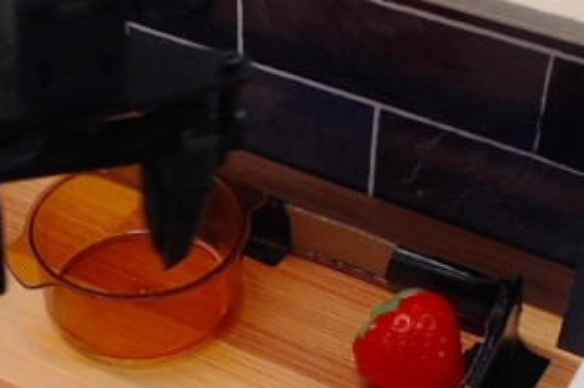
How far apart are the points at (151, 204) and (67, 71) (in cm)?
7.7
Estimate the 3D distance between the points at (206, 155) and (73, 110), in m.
0.042
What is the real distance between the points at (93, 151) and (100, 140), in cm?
0.4
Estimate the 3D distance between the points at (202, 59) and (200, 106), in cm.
1.3
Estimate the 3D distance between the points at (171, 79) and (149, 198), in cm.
5.9
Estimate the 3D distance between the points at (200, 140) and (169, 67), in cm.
2.2
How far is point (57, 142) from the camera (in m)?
0.340
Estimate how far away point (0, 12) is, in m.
0.333
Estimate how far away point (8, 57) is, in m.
0.334
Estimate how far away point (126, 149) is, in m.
0.346
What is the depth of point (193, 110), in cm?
34.1
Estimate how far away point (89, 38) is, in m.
0.305
